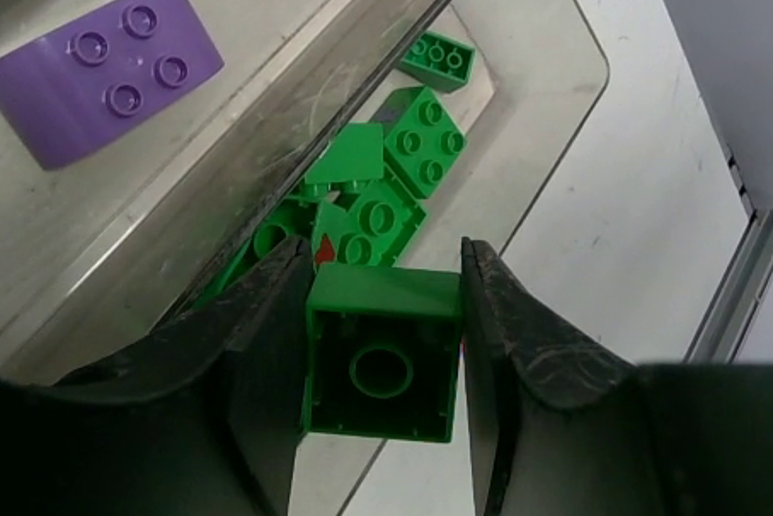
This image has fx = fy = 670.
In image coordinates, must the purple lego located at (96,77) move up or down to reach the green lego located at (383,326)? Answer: down
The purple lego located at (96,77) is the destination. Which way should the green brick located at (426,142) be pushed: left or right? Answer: left
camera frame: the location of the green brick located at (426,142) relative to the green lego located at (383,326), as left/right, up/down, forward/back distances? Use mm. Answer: right by 11, up by 44 and forward by 123
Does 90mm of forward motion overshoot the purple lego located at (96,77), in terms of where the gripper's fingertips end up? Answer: yep
